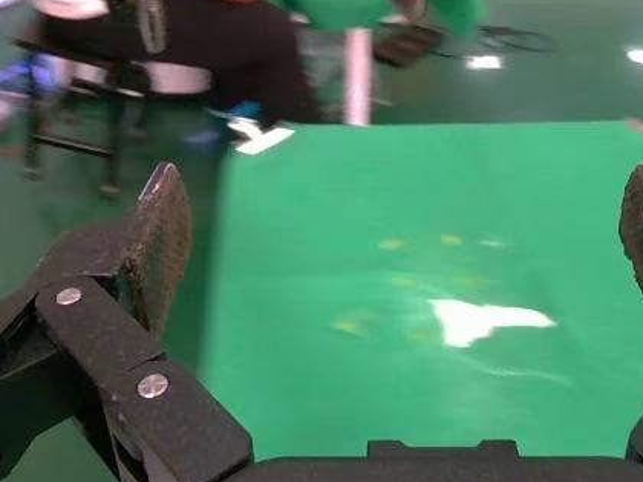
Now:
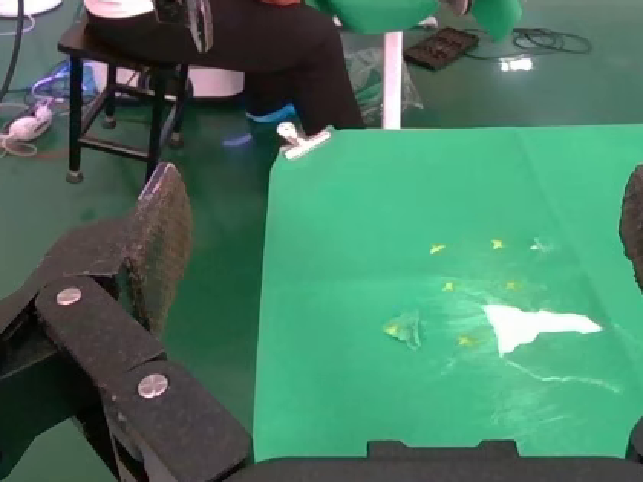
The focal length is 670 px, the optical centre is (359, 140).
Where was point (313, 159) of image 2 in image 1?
[272, 155]
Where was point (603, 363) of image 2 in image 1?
[556, 357]
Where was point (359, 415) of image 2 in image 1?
[315, 410]
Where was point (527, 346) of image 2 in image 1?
[480, 340]
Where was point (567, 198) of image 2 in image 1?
[524, 193]
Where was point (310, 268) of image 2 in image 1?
[265, 264]
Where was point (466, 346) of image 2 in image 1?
[418, 341]
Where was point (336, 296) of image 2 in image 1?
[290, 292]
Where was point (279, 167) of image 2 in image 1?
[231, 162]
